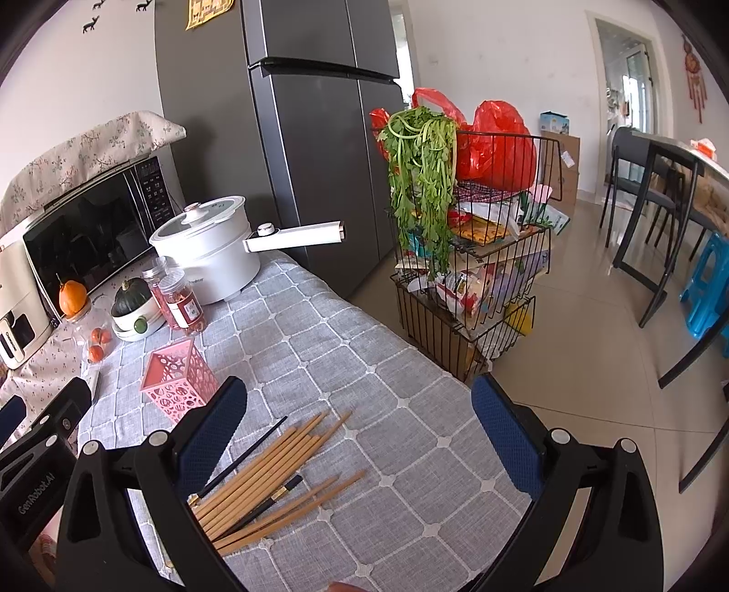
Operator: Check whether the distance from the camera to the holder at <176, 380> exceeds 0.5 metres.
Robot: No.
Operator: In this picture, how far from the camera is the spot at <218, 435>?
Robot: Roughly 0.08 metres.
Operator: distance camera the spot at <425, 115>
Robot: Roughly 0.34 metres.
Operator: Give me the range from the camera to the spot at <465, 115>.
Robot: Roughly 2.03 metres.
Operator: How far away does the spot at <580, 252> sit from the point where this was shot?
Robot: Roughly 1.14 metres.
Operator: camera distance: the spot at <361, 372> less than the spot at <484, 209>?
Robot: Yes.
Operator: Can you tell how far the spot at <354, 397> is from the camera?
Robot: Roughly 0.34 metres.
